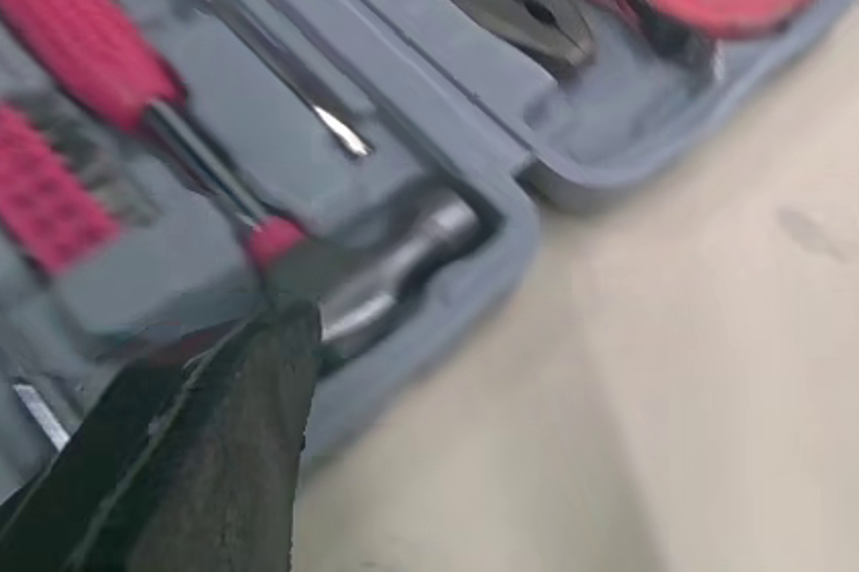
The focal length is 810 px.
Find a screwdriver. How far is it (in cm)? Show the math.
Location: (62, 15)
Edges: (66, 88), (133, 26)
Span in pixels = sqrt((133 - 66)**2 + (88 - 26)**2) = 91 px
Actual span ~ 2.1 cm
Distance = focal length * actual span / span in pixels = 810 * 2.1 / 91 = 18.7 cm
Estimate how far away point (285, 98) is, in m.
0.175
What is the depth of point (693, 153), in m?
0.185
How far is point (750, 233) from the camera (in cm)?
17.5
